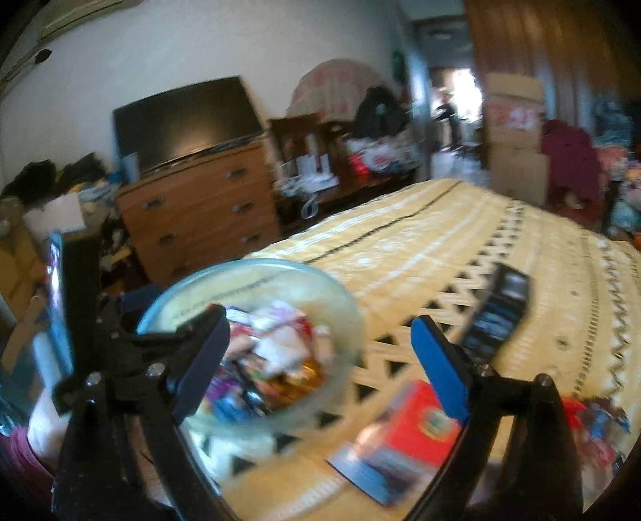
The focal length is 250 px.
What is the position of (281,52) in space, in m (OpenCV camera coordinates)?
(-0.256, -1.463, 1.327)

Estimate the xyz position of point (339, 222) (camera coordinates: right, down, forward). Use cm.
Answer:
(7.8, -10.8, 81.7)

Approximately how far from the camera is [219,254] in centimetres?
122.4

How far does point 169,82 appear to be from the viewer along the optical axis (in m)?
1.013

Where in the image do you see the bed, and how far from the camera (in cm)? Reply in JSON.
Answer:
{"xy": [420, 240], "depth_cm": 69.1}

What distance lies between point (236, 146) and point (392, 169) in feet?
3.854

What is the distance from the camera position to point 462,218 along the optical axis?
2.566 feet

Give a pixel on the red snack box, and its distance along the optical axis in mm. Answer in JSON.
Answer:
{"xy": [417, 420], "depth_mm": 164}

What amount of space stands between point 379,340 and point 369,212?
1.819 ft

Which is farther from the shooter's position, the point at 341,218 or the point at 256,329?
the point at 341,218

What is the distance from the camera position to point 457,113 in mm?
3554

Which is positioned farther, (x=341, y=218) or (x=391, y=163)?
(x=391, y=163)

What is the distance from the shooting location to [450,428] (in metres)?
0.151

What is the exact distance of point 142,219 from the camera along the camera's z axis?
0.912 m

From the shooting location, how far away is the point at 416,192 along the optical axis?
101.8 centimetres

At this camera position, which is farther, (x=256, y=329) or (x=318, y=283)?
(x=318, y=283)

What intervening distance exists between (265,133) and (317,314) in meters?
1.344

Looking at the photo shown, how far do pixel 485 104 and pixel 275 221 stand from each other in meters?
1.581

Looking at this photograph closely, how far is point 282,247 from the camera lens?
730 mm
